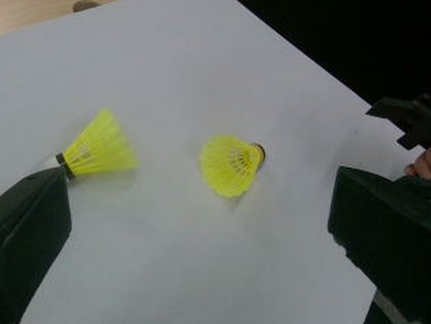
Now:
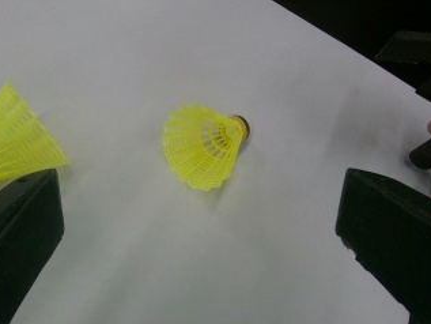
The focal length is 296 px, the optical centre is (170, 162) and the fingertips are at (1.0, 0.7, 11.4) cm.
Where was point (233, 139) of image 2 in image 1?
[252, 161]
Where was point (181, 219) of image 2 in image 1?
[209, 217]
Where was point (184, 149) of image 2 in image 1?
[215, 164]
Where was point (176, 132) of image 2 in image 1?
[210, 152]
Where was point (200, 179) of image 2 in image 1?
[225, 188]
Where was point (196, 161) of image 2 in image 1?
[223, 174]
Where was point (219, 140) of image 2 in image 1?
[241, 161]
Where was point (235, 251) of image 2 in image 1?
[246, 245]
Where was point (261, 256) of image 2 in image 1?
[265, 251]
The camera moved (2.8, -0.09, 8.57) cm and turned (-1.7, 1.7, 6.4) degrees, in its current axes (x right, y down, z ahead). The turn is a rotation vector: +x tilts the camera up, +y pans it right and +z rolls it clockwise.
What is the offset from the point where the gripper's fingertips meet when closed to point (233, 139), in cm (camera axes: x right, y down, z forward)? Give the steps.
Match in image 1: (252, 161)
Lens distortion: small, but the point shifts too little to triangulate reliably
Estimated depth ≈ 23.3 cm
Right of the camera = (x - centre x) × depth / focal length = (233 - 170) × 23.3 / 296 = 5.0 cm
Down from the camera = (y - centre y) × depth / focal length = (139 - 162) × 23.3 / 296 = -1.8 cm
Offset = (right, down, depth) - fingertips = (5.0, -1.8, 23.3) - (1.0, 0.7, 11.4) = (4.0, -2.5, 11.9) cm
Would the fingertips close on that exact spot? no
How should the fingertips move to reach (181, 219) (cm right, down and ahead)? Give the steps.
Match in image 1: (209, 217)
Lens distortion: small
Corrected for the turn = (209, 217) rotated by (1.7, -1.7, -6.4) degrees = (205, 204)
Parallax in x = 205 - 181 = 24 px
Pixels from centre = 205 - 170 = 35 px
Depth = (focal length × move right - pixels from centre × move ahead) / parallax = (296 × 2.8 - 35 × 8.57) / 24 = (828.8 - 299.95) / 24 = 528.85 / 24 = 22.0 cm
Right of the camera = (x - centre x) × depth / focal length = (181 - 170) × 22.0 / 296 = 0.8 cm
Down from the camera = (y - centre y) × depth / focal length = (219 - 162) × 22.0 / 296 = 4.2 cm
Offset = (right, down, depth) - fingertips = (0.8, 4.2, 22.0) - (1.0, 0.7, 11.4) = (-0.2, 3.5, 10.6) cm
Would the fingertips close on that exact spot? no
